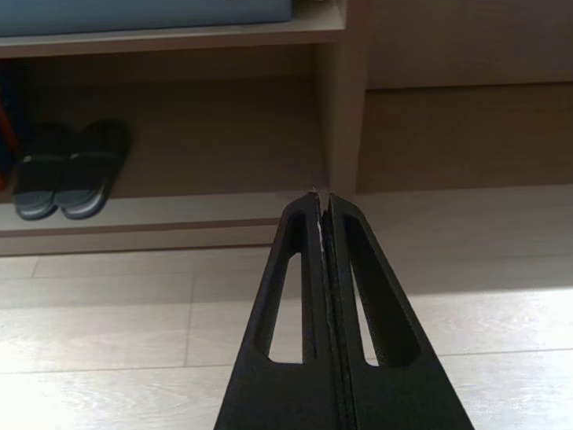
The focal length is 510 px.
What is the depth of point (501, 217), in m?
1.029
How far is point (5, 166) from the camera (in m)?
1.015
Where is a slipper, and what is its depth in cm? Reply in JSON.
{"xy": [102, 143], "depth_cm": 106.1}
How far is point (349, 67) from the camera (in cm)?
73.2
